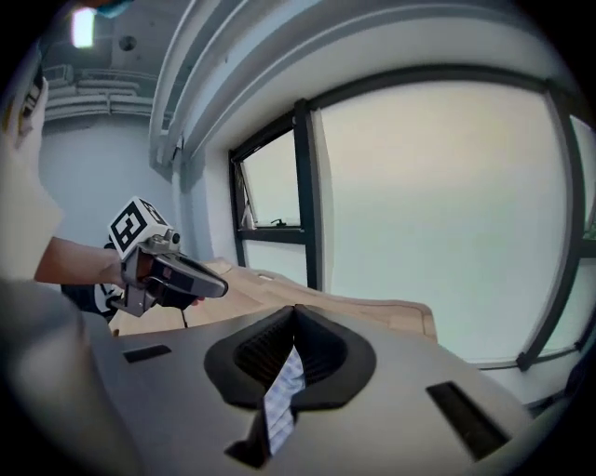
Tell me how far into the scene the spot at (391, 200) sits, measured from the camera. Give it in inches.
24.9 inches
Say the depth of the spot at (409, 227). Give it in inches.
23.5 inches
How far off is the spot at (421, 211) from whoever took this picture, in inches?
21.6 inches
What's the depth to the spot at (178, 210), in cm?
145.0 centimetres
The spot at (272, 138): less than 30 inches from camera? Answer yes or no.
no
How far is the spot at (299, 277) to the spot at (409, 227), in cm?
78.7 centimetres
